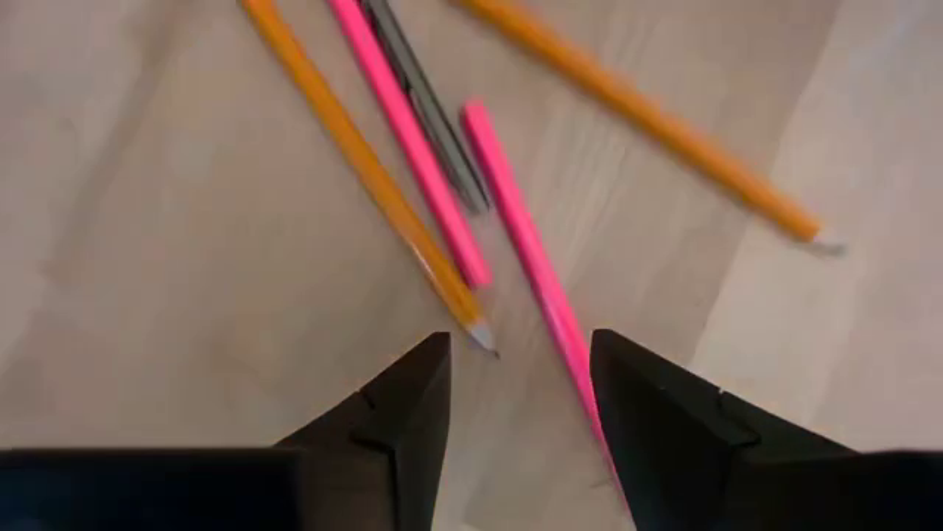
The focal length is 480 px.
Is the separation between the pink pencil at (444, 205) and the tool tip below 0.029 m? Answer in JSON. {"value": false}
